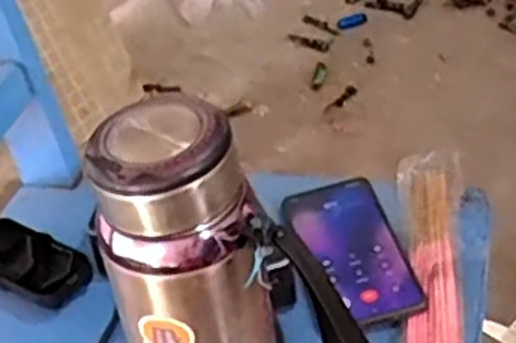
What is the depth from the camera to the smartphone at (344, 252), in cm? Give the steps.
Edge pixels: (318, 187), (386, 322)
Physical span across the line of sight ~ 11.8 cm
Span in the image = sqrt((386 - 318)**2 + (322 - 187)**2) = 151 px
Focal length ~ 850 px
Depth = focal length * physical span / span in the image = 850 * 11.8 / 151 = 66.4 cm
